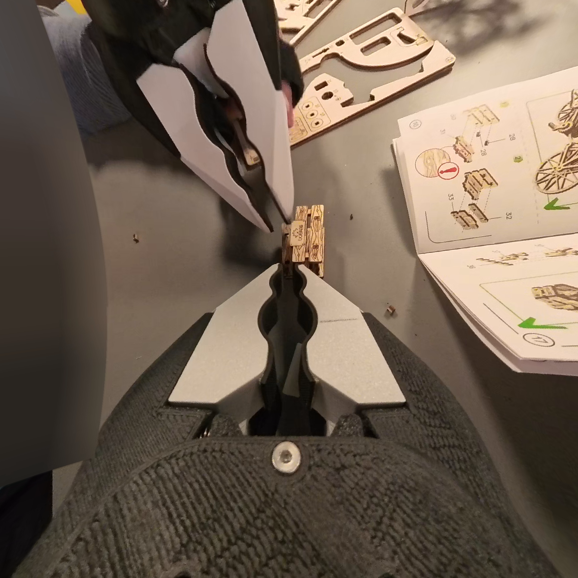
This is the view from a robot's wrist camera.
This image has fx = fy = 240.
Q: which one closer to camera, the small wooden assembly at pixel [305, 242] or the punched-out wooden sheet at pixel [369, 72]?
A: The small wooden assembly, by the look of it.
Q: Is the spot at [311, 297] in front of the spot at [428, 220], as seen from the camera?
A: Yes
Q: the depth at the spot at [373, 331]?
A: Depth: 8.7 cm.
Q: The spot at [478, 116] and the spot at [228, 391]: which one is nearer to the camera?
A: Pretty sure it's the spot at [228, 391].
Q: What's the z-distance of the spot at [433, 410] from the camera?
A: Its depth is about 6.2 cm.
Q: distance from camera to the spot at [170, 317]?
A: The camera is 17.2 cm from the spot at [170, 317].
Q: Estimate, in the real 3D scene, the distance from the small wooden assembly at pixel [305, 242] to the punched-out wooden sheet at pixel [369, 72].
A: Somewhere around 17.2 cm.
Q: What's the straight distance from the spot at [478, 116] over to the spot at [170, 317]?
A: About 22.6 cm apart.
